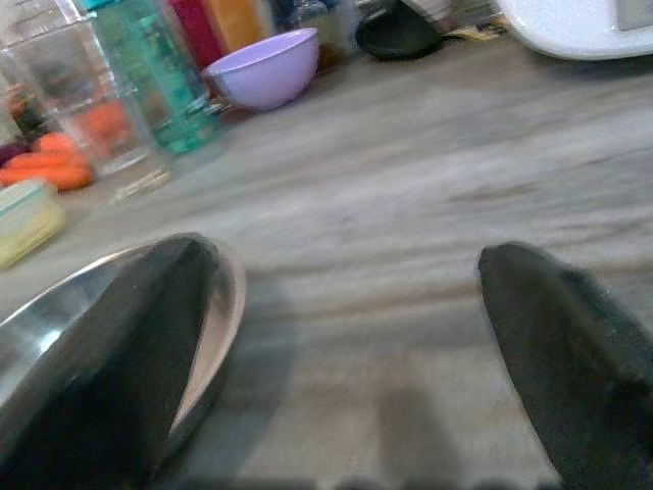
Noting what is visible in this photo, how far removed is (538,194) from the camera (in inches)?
7.69

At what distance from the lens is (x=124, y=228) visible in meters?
0.354

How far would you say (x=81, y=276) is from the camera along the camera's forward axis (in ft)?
0.727

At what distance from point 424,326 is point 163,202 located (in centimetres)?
29.1

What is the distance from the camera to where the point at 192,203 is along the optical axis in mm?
346

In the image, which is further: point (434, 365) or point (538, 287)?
point (434, 365)

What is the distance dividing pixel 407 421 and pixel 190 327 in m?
0.080

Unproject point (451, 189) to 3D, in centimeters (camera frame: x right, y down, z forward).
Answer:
(6.8, -2.7, 22.4)

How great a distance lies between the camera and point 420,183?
0.240 meters

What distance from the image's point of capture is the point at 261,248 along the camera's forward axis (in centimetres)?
24.3

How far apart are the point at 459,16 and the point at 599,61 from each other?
0.256 meters

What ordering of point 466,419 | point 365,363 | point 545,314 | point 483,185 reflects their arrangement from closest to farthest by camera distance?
point 545,314 → point 466,419 → point 365,363 → point 483,185

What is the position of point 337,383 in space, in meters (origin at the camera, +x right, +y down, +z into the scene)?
(0.004, 0.052, 0.148)

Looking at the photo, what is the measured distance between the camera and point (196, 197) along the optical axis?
353 millimetres

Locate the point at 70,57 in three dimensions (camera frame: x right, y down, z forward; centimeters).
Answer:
(-20.7, -14.7, 33.4)

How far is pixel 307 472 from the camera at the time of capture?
0.126m

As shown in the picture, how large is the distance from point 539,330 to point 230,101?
0.482 metres

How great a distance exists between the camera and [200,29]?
53.7cm

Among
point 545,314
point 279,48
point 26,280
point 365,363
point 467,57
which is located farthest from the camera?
point 279,48

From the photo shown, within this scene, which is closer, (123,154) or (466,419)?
(466,419)

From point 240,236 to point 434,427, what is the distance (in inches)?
6.97

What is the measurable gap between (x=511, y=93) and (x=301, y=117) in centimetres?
20.9

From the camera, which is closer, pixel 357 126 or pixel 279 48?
pixel 357 126
